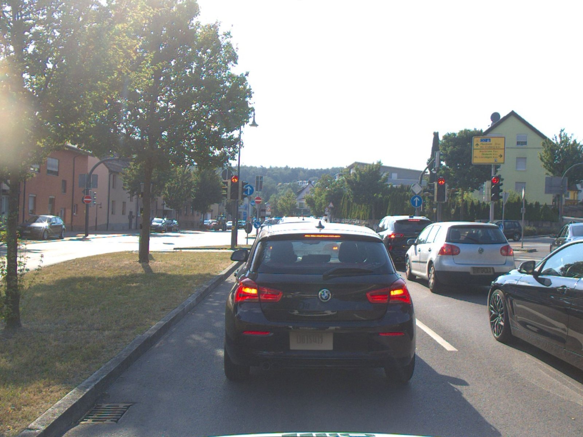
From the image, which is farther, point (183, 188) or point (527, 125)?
point (183, 188)

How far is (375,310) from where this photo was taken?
488 cm

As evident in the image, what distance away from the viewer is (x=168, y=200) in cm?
7612

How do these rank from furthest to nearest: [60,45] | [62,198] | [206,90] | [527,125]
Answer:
[527,125] > [62,198] > [206,90] > [60,45]

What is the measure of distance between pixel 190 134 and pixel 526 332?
11759mm

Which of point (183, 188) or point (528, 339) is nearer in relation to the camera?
point (528, 339)

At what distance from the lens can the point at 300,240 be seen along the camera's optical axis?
17.4 ft

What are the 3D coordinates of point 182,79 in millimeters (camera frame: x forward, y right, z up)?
(15821, -2942, 3564)

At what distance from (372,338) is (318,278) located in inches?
25.6

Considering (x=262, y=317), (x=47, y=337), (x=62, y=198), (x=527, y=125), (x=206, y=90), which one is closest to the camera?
(x=262, y=317)

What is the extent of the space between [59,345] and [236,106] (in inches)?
447

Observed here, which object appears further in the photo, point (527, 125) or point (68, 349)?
point (527, 125)

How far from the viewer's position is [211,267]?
649 inches

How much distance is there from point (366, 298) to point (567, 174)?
58704 mm

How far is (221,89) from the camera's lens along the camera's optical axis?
16047mm

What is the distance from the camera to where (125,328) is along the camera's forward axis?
24.1 feet

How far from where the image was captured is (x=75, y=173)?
53.0 metres

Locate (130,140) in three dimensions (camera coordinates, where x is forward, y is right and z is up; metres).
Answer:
(17.10, -4.67, 2.15)

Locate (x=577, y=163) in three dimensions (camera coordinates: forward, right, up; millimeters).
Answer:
(52881, 25837, 4706)

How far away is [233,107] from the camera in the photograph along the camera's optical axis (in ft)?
55.2

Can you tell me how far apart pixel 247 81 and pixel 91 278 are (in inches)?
283

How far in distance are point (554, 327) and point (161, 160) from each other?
10.8 metres

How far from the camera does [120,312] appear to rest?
8.41m
